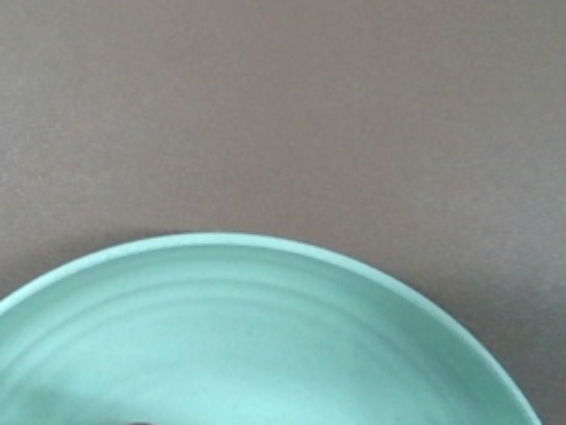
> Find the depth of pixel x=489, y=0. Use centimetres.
23.5 centimetres
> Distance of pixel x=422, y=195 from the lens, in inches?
9.1 inches
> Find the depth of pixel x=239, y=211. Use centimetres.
22.3 centimetres
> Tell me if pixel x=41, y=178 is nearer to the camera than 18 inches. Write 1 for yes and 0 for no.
1
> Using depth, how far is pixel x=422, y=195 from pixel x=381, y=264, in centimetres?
2.5 centimetres
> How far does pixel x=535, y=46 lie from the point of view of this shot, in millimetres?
236 millimetres
